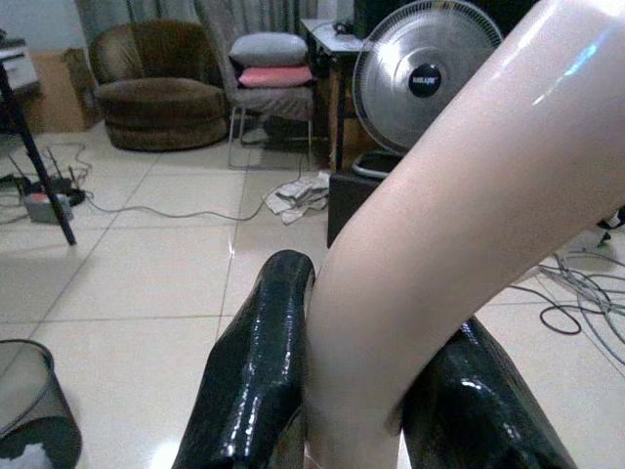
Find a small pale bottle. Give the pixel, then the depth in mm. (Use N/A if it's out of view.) N/A
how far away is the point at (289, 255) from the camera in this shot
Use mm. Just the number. 89
